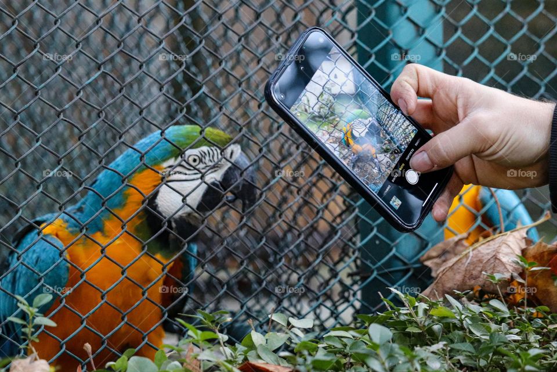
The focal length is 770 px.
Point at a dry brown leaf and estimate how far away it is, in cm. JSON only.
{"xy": [480, 263], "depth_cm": 59.8}
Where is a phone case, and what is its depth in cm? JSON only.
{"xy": [331, 156], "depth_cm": 52.6}
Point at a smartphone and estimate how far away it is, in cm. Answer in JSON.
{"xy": [355, 128], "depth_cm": 54.1}
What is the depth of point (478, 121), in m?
0.510
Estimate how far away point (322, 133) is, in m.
0.531
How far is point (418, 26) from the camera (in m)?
0.673
